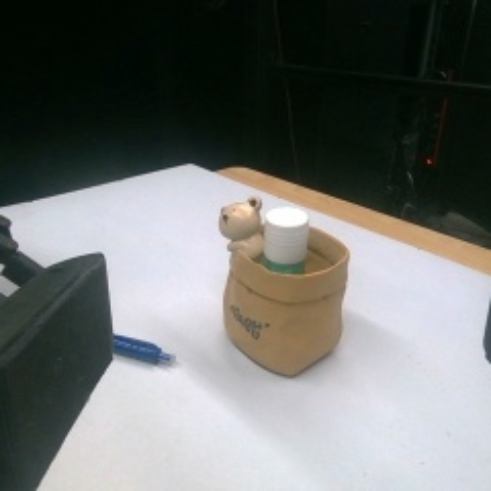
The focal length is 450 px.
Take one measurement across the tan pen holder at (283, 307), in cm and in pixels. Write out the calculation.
True size ≈ 7.5 cm
Opposite edges: (226, 293), (340, 306)
Size in the image = √((340 − 226)² + (306 − 293)²) = 115 px
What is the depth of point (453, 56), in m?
1.864
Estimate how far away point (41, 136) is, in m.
1.048
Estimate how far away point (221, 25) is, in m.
1.352
